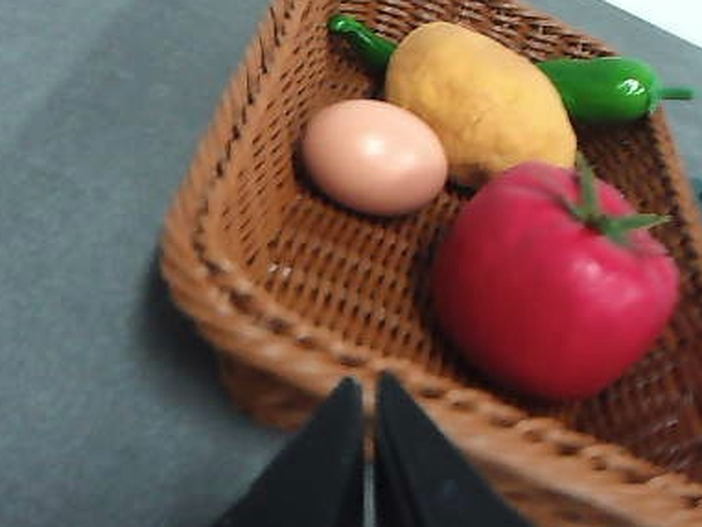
For the fingers to line up with the orange round fruit at [479, 100], the hand should shift 1.7 in to the right.
Ignoring sideways offset, the tan egg at [374, 155] is ahead of the fingertips along the gripper's pointing direction by 7.6 in.
For the fingertips to be even with the green pepper at [605, 87], the arm must advance 11.3 in.
The basket at [249, 292] lies roughly 3.5 in from the fingertips.
To center on the tomato at [557, 284], the arm must translate right.
